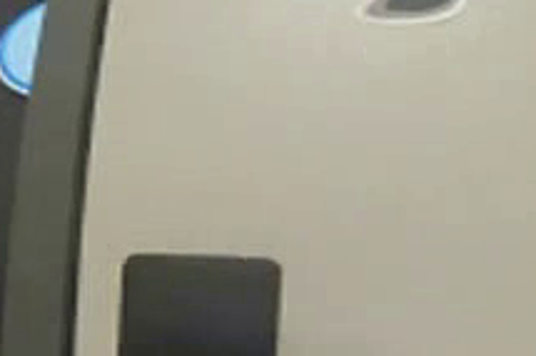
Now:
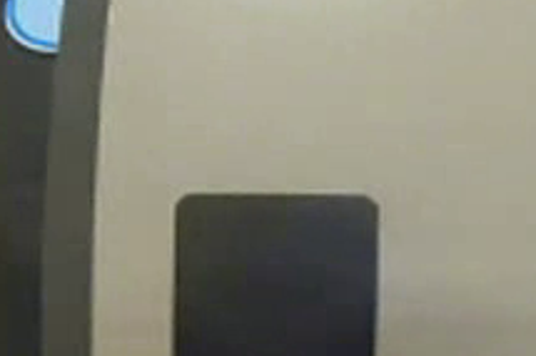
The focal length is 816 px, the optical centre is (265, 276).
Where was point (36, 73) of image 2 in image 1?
[12, 115]
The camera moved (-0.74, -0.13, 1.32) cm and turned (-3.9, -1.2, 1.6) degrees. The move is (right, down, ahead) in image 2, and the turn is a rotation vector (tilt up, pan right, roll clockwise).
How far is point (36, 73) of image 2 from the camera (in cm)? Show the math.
Same point in image 1: (12, 115)
Lens distortion: too large to triangulate
Estimated depth ≈ 72.6 cm
